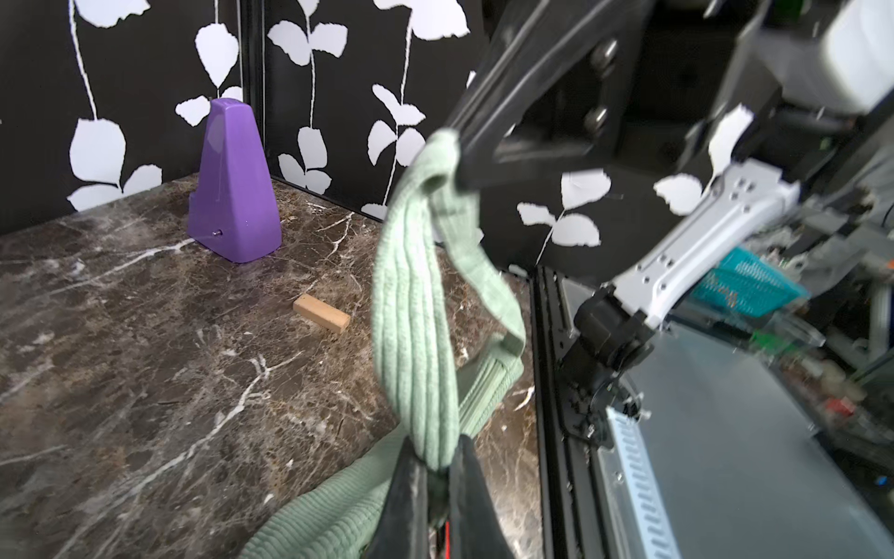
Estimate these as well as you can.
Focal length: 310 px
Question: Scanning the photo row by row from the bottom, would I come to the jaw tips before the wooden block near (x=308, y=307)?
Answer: yes

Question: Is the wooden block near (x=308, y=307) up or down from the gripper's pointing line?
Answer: down

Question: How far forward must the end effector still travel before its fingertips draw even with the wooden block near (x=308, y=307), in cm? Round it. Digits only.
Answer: 30

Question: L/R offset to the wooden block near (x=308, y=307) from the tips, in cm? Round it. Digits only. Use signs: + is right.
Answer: -18

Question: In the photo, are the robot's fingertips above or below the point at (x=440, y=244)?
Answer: below

